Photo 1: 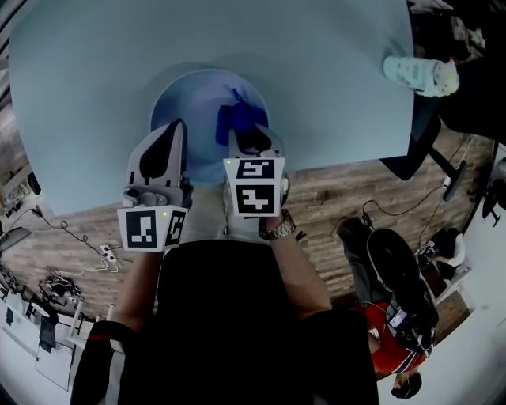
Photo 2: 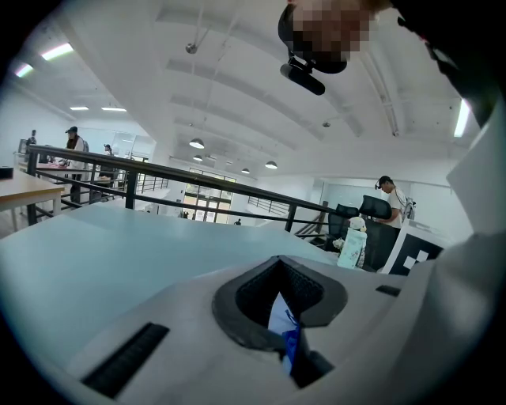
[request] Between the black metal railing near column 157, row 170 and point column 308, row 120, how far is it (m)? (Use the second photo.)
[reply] I'd say 4.52 metres.
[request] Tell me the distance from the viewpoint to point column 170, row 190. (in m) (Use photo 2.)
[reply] I'd estimate 6.10 metres.
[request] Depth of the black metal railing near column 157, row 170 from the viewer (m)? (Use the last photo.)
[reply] Depth: 0.65 metres.
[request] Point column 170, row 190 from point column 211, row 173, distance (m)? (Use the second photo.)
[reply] Straight line: 2.61 metres.
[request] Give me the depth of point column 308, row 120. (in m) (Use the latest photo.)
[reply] I'd say 3.43 metres.
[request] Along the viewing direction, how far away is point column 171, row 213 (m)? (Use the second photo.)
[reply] About 6.46 metres.
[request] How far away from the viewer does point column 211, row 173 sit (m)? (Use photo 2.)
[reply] Looks like 7.03 metres.
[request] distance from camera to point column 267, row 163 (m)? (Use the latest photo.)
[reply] 5.20 metres from the camera.
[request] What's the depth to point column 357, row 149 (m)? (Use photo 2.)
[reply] 3.15 metres from the camera.
